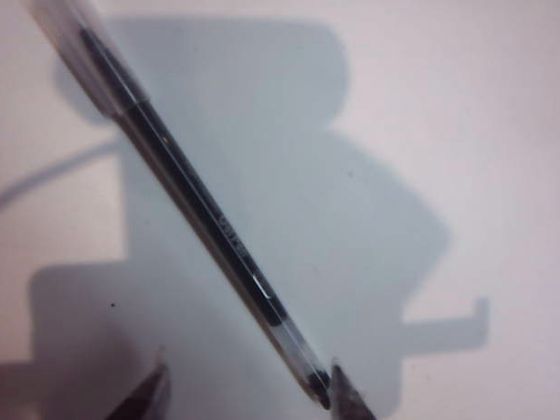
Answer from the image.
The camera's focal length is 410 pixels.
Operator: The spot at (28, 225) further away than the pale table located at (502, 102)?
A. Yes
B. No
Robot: B
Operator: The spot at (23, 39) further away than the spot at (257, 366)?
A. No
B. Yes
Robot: A
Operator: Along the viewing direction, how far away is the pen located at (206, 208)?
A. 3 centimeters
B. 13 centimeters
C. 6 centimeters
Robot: B
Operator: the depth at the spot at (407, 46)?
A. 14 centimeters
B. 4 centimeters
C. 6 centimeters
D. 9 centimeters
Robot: A
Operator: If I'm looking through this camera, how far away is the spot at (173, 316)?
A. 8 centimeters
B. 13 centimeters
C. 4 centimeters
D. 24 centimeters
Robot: B
